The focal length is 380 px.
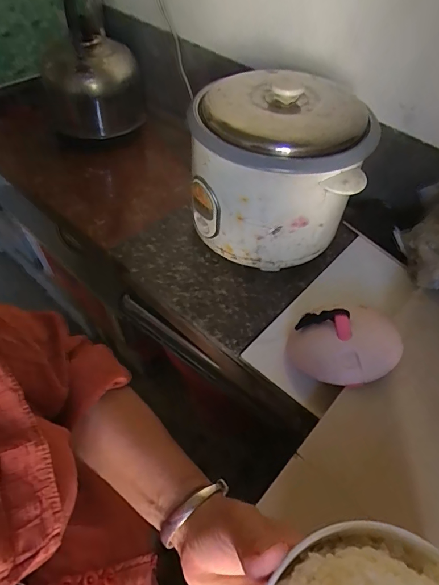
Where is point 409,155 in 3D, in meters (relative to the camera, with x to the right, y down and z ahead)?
(0.379, -0.274, 0.761)

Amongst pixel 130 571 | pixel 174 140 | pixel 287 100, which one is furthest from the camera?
pixel 174 140

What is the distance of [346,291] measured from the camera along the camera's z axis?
65.8 centimetres

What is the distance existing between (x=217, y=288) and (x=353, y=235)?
31.7 centimetres

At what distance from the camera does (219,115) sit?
0.676 metres

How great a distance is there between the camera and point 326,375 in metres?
0.539

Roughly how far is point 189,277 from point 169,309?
7.3cm

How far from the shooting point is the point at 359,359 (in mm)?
521

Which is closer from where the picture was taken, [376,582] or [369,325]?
[376,582]

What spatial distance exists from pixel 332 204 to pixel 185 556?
1.700ft

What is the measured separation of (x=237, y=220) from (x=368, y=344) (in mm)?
284

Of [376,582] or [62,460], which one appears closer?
[376,582]

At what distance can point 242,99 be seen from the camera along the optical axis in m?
0.637

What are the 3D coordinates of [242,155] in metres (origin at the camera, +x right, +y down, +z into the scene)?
(0.033, -0.197, 0.548)

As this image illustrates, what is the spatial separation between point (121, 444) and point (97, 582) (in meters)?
0.090

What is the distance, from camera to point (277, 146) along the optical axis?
545 millimetres

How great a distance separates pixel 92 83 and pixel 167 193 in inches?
13.29

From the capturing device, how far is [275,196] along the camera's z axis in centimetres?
56.4

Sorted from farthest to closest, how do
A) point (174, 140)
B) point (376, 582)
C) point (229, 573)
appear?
point (174, 140) → point (229, 573) → point (376, 582)

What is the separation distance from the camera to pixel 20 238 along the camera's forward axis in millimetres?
1447

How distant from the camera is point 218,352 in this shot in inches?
25.61

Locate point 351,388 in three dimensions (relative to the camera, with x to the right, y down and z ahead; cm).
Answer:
(17.9, 13.0, 51.6)

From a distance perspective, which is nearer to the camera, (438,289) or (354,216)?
(438,289)
